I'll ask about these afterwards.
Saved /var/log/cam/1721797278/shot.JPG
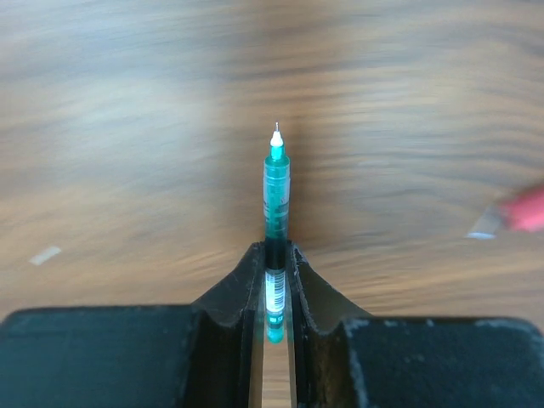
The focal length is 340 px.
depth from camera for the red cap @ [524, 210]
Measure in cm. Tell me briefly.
Close to 13.5 cm.

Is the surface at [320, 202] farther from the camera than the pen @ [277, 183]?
Yes

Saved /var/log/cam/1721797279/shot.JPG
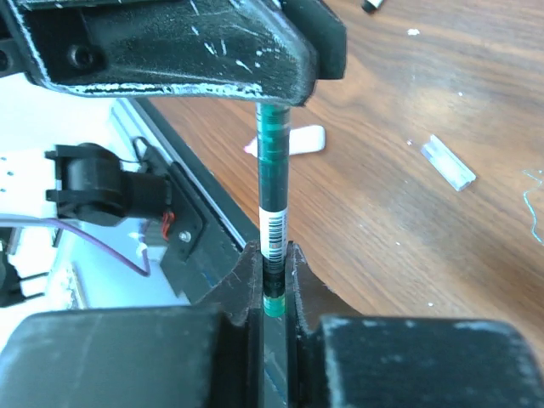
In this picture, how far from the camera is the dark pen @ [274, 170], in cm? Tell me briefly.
Around 10.1 cm.

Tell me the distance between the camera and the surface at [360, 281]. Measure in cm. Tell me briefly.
Around 27.8 cm.

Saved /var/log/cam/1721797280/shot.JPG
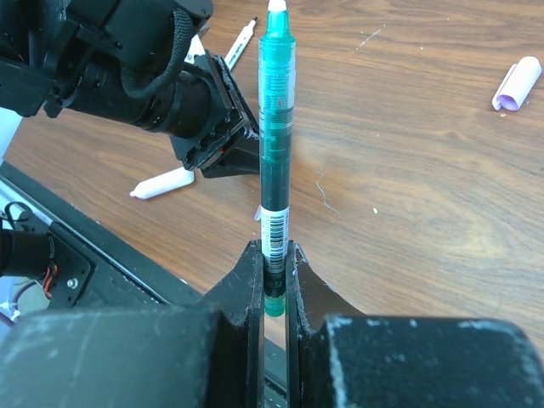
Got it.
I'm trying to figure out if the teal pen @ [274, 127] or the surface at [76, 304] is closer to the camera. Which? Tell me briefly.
The teal pen @ [274, 127] sits closer.

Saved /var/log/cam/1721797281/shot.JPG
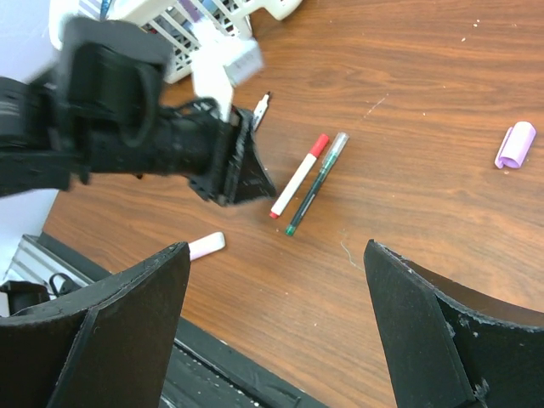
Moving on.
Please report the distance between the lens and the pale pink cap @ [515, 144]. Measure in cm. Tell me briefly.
Depth: 30.9 cm.

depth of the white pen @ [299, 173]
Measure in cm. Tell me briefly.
Close to 42.2 cm.

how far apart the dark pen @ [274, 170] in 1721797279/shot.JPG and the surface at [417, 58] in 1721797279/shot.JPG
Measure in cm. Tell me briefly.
About 21.8 cm apart.

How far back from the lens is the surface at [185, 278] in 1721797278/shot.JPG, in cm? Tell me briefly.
About 17.1 cm from the camera.

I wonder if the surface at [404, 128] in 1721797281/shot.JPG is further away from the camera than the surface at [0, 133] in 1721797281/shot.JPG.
Yes

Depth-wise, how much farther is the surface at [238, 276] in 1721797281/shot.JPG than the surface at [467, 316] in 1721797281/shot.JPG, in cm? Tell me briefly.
The surface at [238, 276] in 1721797281/shot.JPG sits 36.1 cm further back.

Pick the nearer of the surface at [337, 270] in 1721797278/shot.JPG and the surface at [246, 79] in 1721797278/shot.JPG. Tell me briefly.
Going with the surface at [246, 79] in 1721797278/shot.JPG.

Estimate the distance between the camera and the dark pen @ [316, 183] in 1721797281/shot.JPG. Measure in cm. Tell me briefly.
That's 40.8 cm.

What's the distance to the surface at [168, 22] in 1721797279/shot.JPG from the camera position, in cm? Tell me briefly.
8.3 cm from the camera.

